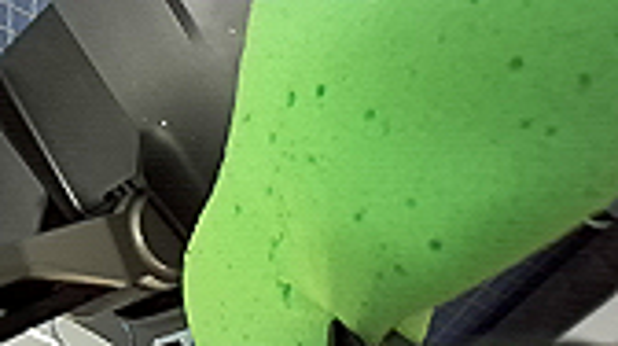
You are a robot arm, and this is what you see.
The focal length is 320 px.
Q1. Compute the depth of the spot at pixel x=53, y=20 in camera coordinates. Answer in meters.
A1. Approximately 0.388 meters.

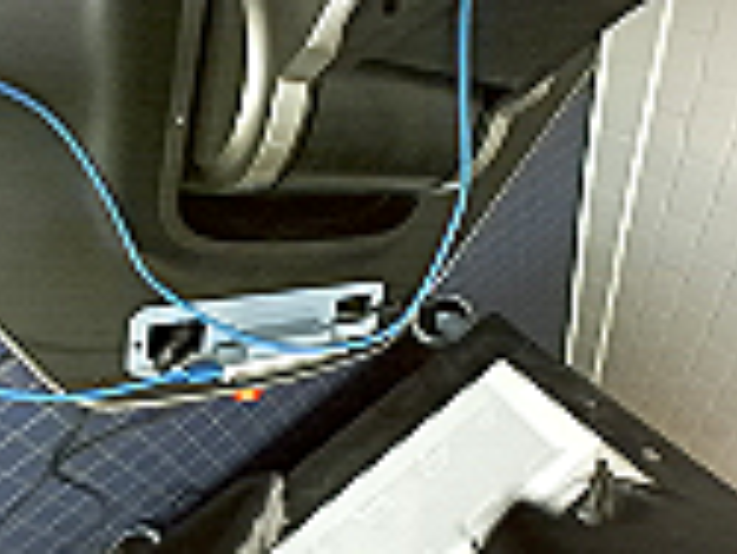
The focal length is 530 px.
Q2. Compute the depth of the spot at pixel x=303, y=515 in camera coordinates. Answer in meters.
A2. Approximately 0.862 meters.

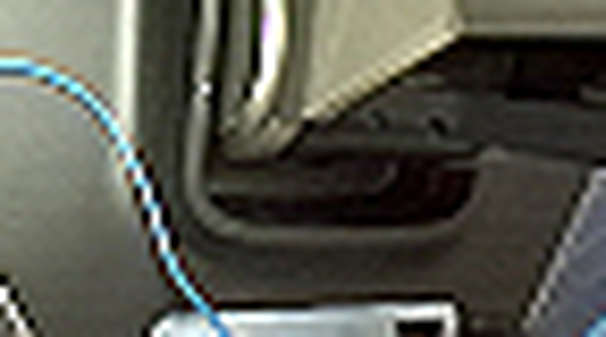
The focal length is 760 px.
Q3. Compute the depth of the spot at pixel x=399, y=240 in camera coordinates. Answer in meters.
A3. Approximately 0.492 meters.

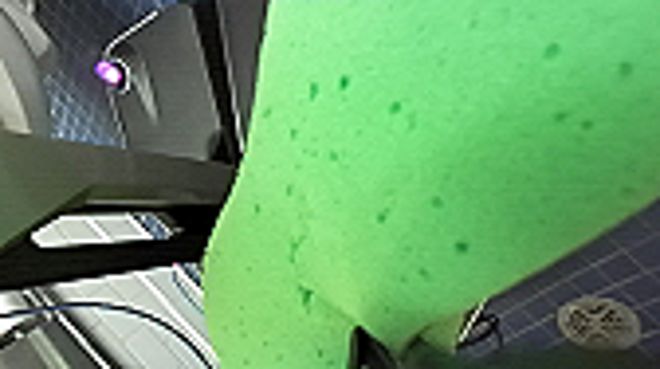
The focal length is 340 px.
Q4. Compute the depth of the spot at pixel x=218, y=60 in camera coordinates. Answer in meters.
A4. Approximately 0.493 meters.

